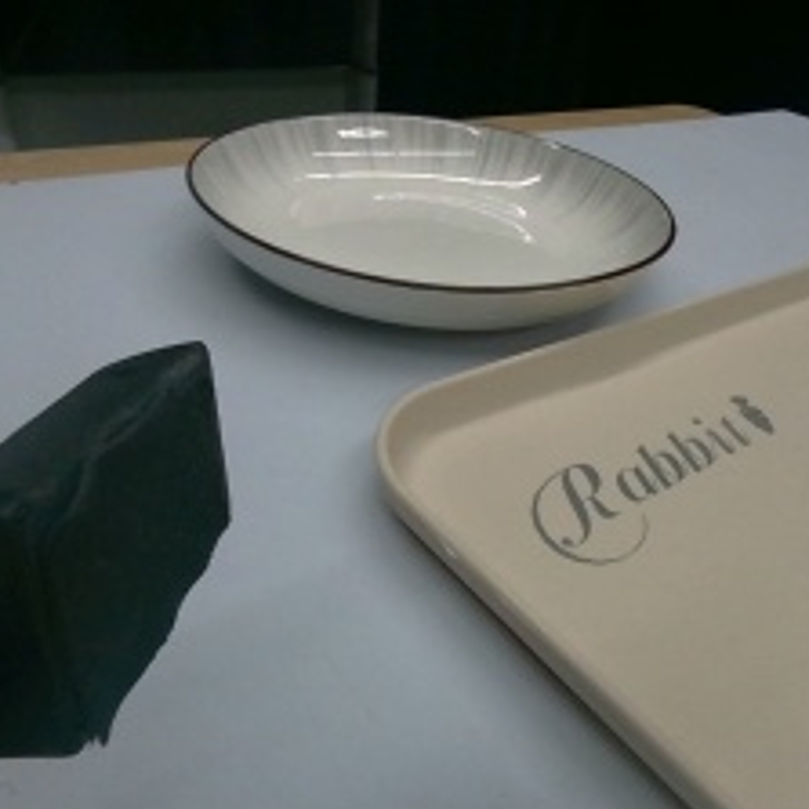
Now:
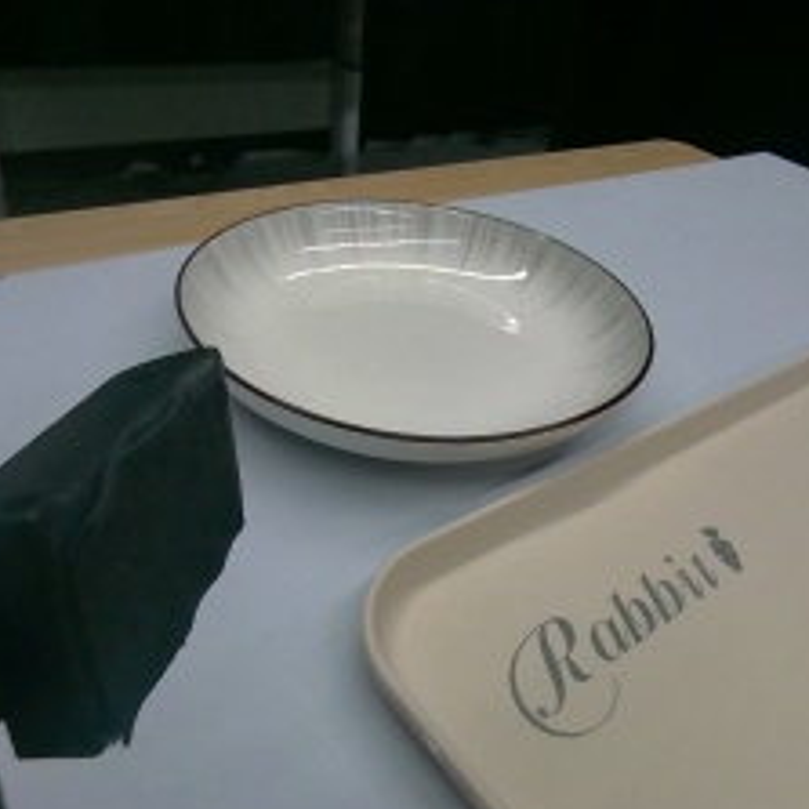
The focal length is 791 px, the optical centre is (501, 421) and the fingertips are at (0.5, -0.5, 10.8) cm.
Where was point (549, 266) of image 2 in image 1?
[567, 174]
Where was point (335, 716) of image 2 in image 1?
[351, 543]
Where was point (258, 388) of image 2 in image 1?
[265, 242]
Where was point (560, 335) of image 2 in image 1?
[579, 235]
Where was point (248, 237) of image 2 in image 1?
[260, 139]
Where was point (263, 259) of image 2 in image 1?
[275, 160]
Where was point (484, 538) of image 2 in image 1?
[502, 394]
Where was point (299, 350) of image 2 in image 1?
[311, 242]
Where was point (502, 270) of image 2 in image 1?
[520, 177]
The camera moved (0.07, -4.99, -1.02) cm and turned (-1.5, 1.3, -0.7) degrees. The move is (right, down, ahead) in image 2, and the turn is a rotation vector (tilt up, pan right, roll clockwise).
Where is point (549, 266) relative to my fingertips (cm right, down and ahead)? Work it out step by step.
Match in image 1: (567, 174)
Lens distortion: small
Corrected for the turn = (567, 174) rotated by (1.5, -1.3, 0.7) degrees = (553, 152)
Disparity in y = 152 - 266 = -114 px
Pixels from centre = 152 - 421 = -269 px
Depth = (focal length * move down - pixels from centre * move ahead) / disparity = (791 * (-4.99) - (-269) * (-1.02)) / (-114) = (-3947.09 - 274.38) / (-114) = -4221.47 / (-114) = 37.0 cm
Right of the camera = (x - centre x) * depth / focal length = (549 - 501) * 37.0 / 791 = 2.2 cm
Down from the camera = (y - centre y) * depth / focal length = (266 - 421) * 37.0 / 791 = -7.3 cm
Offset = (right, down, depth) - fingertips = (2.2, -7.3, 37.0) - (0.5, -0.5, 10.8) = (1.7, -6.8, 26.2) cm
If I closed now, would that point be between the fingertips? no
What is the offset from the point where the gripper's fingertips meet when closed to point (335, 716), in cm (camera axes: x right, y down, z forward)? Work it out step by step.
Match in image 1: (351, 543)
Lens distortion: small
Corrected for the turn = (351, 543) rotated by (1.5, -1.3, 0.7) degrees = (332, 520)
Disparity in y = 520 - 716 = -196 px
Pixels from centre = 520 - 421 = 99 px
Depth = (focal length * move down - pixels from centre * move ahead) / disparity = (791 * (-4.99) - 99 * (-1.02)) / (-196) = (-3947.09 - (-100.98)) / (-196) = -3846.11 / (-196) = 19.6 cm
Right of the camera = (x - centre x) * depth / focal length = (335 - 501) * 19.6 / 791 = -4.1 cm
Down from the camera = (y - centre y) * depth / focal length = (716 - 421) * 19.6 / 791 = 7.3 cm
Offset = (right, down, depth) - fingertips = (-4.1, 7.3, 19.6) - (0.5, -0.5, 10.8) = (-4.6, 7.8, 8.8) cm
If I closed now, would that point be between the fingertips? no
